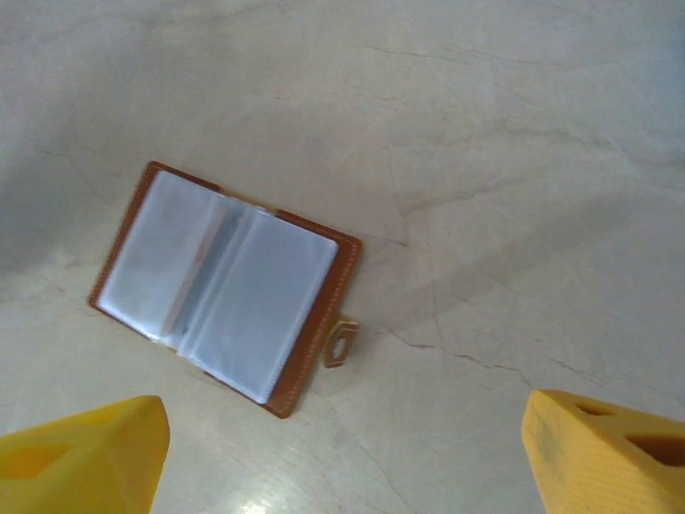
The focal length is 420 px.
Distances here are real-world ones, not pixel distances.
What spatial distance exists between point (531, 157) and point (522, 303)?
0.076 m

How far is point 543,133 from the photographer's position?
8.60 inches

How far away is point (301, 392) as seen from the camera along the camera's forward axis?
0.221 metres

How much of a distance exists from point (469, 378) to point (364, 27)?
0.217 m

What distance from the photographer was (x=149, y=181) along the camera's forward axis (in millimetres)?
274

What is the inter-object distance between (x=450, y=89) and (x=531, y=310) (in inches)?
5.09

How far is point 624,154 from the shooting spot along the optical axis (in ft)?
0.674

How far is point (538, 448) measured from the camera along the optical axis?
8.8 cm

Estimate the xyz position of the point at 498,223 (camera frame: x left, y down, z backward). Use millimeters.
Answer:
(-83, -18, -216)

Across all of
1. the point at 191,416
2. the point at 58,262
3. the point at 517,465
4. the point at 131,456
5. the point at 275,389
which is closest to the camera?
the point at 131,456

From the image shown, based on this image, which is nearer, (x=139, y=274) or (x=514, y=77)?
(x=514, y=77)

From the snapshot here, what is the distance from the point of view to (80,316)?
28.0 cm

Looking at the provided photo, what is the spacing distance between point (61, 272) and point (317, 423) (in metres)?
0.211

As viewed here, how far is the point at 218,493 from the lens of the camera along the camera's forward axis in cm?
22.9

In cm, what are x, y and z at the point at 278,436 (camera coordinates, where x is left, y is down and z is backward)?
(3.2, 9.6, -22.6)

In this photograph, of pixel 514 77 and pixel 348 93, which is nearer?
pixel 514 77

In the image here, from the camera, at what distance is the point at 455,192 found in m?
0.225

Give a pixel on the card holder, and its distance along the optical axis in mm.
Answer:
(225, 284), 242 mm
